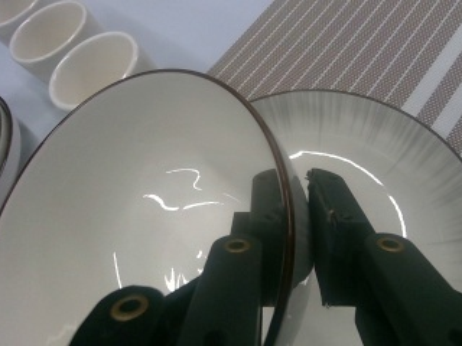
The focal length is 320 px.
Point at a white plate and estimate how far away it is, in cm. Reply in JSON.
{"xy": [345, 134], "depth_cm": 19.5}
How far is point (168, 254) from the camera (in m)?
0.17
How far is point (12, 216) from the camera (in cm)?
11.7
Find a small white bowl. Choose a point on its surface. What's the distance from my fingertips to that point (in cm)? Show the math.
Where the fingertips would meet: pixel (290, 191), depth: about 11.2 cm
Small white bowl: pixel (107, 58), depth: about 21.2 cm
Ahead = object depth - fingertip depth = 21.2 - 11.2 = 10.0 cm
Right of the fingertips: about -11.6 cm
Down from the fingertips: about -8.5 cm
Distance = sqrt(ahead^2 + right^2 + down^2) = sqrt(10.0^2 + (-11.6)^2 + (-8.5)^2) = 17.5 cm
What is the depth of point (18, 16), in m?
0.24
